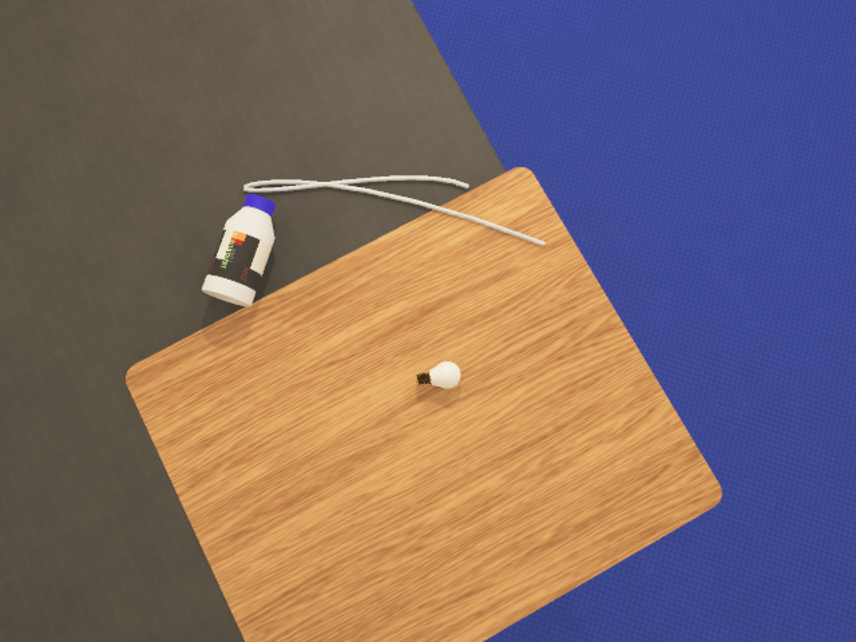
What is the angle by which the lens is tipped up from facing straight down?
around 10°
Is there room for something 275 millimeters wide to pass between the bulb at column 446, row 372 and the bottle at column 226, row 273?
no
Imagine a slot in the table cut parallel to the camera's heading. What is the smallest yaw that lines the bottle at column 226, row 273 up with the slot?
around 16°
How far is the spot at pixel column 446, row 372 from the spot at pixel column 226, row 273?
around 227 millimeters
